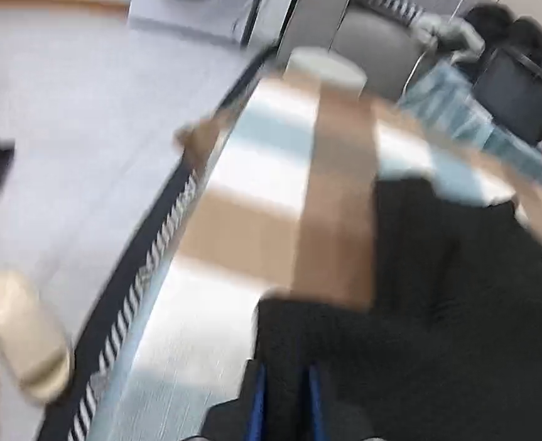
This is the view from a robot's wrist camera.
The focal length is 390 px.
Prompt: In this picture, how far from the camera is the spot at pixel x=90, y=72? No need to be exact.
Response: 145 centimetres.

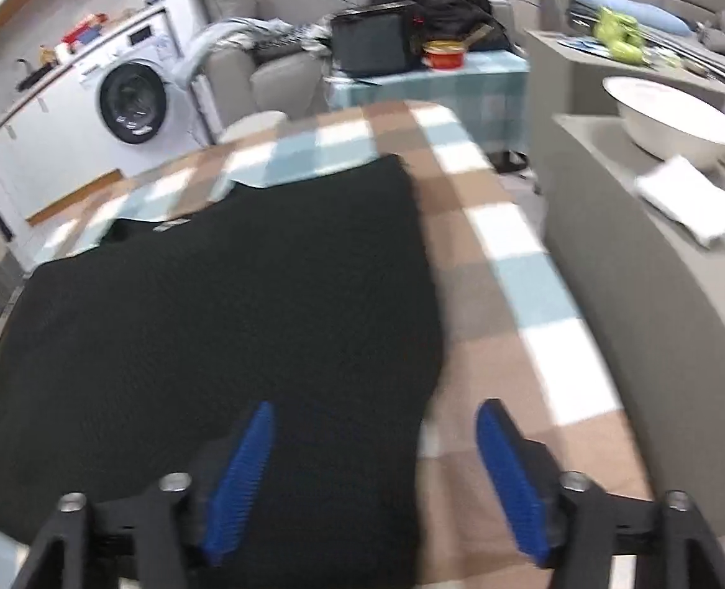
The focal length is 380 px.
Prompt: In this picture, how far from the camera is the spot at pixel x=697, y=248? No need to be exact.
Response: 17 centimetres.

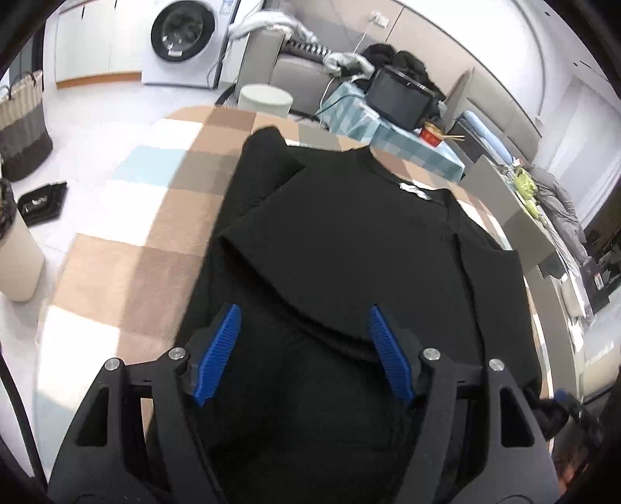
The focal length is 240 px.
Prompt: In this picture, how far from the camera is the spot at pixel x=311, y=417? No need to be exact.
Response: 12 centimetres.

